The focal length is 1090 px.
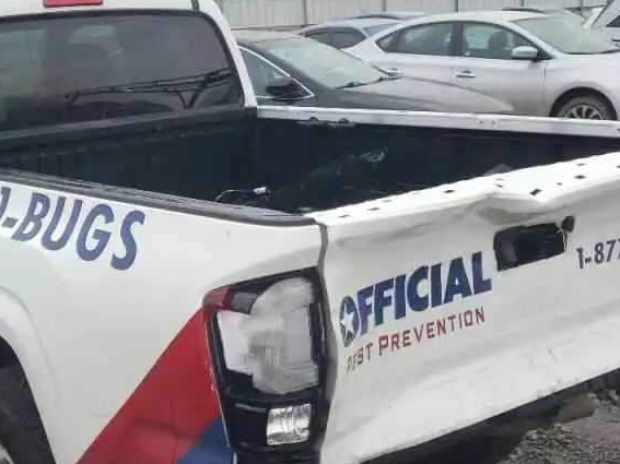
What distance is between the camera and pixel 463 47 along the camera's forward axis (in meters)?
13.0

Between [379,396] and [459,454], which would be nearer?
[379,396]

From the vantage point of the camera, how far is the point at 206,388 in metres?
2.37

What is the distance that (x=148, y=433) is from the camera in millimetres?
2511

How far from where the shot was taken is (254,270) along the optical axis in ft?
7.63

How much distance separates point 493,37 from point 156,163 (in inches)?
351

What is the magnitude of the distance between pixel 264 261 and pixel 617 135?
70.6 inches

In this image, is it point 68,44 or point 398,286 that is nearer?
point 398,286

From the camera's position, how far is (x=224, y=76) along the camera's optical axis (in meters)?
4.78

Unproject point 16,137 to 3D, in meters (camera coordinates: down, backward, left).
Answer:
(-0.36, -4.09, 1.11)

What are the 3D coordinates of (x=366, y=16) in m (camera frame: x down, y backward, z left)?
(-3.59, -18.83, -0.92)

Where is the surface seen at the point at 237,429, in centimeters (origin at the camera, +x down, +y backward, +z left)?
(43, -236, 16)

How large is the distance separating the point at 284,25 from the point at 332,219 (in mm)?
29162

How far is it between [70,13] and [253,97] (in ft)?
3.12

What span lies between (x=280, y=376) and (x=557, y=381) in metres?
0.96

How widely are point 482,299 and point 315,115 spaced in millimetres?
1976

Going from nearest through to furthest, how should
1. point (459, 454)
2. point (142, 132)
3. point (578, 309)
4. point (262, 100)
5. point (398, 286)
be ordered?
1. point (398, 286)
2. point (578, 309)
3. point (459, 454)
4. point (142, 132)
5. point (262, 100)

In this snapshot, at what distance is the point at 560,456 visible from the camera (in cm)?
452

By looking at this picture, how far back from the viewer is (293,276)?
2369 millimetres

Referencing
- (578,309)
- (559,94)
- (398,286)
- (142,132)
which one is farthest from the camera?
(559,94)

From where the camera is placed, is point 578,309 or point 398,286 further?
point 578,309

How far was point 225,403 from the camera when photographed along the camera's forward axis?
2361mm

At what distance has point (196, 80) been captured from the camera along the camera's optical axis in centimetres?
468
